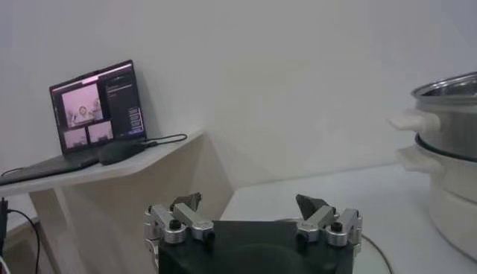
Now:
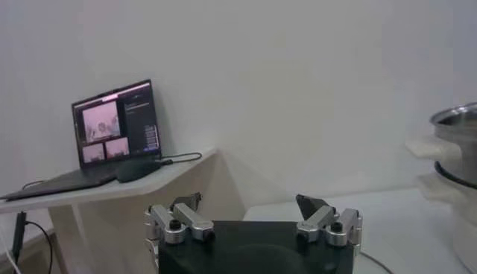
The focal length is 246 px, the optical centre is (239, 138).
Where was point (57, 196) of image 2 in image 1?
[37, 181]
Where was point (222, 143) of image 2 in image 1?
[208, 124]
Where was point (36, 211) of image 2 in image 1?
[16, 197]
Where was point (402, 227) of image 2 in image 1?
[384, 200]
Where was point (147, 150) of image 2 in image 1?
[132, 133]
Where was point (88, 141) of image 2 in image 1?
[69, 125]
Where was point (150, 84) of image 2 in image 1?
[131, 65]
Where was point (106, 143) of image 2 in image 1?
[89, 127]
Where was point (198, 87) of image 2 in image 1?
[182, 67]
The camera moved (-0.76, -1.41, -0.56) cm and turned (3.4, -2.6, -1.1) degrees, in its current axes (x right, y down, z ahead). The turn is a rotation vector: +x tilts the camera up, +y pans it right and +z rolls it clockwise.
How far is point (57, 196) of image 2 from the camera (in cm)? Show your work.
Match in image 1: (37, 181)
Lens distortion: small
With the camera's turn undone = (37, 181) rotated by (-3.4, 2.6, 1.1) degrees = (52, 191)
Disparity in x = 52 - 57 = -5 px, too small to triangulate
Depth by eye ~ 55.4 cm
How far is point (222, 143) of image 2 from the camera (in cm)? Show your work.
Match in image 1: (208, 124)
Lens distortion: small
With the camera's turn undone = (208, 124) rotated by (-3.4, 2.6, 1.1) degrees = (219, 138)
Disparity in y = 138 - 143 = -5 px, too small to triangulate
Depth by eye ~ 76.3 cm
